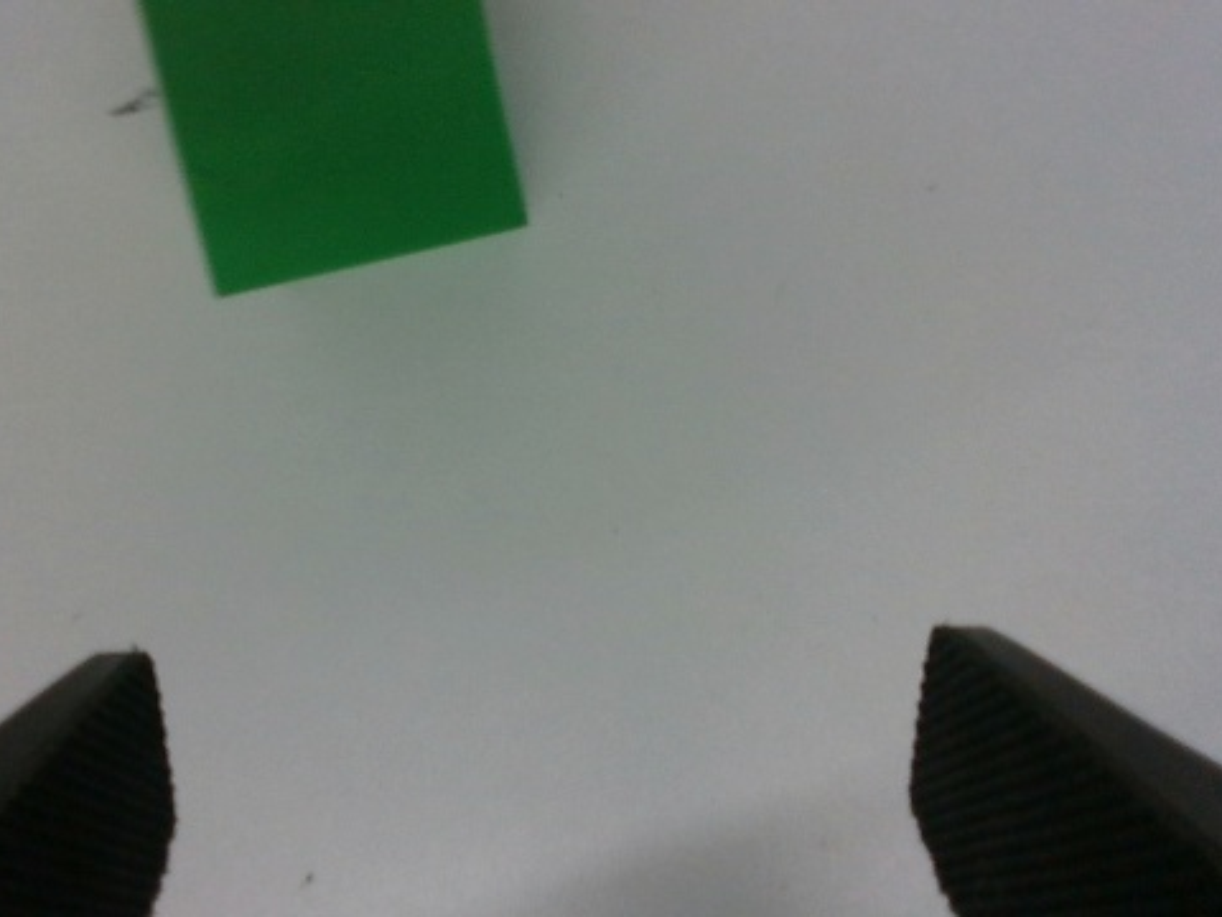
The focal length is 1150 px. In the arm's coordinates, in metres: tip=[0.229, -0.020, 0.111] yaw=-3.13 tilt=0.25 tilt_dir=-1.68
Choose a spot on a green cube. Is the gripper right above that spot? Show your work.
Green cube: pixel (334, 98)
Spot straight below the gripper: (514, 562)
Gap right in the picture ≈ -0.028 m
Gap up in the picture ≈ 0.079 m
Picture right, in the arm's axes = (cos(yaw), sin(yaw)) = (cos(-3.13), sin(-3.13)) = (-1.000, -0.012)
Picture up, in the arm's axes = (-sin(yaw), cos(yaw)) = (0.012, -1.000)
Move = gap right × picture right + gap up × picture up = -0.028 × (-1.000, -0.012) + 0.079 × (0.012, -1.000) = (0.029, -0.079) m
Goal = tip + move = (0.229, -0.020) + (0.029, -0.079) = (0.258, -0.099) m
Length of the move = √(0.029² + (-0.079)²) = 0.084 m
Lined up (within 0.02 m)? 0.084 ≥ 0.02, so no
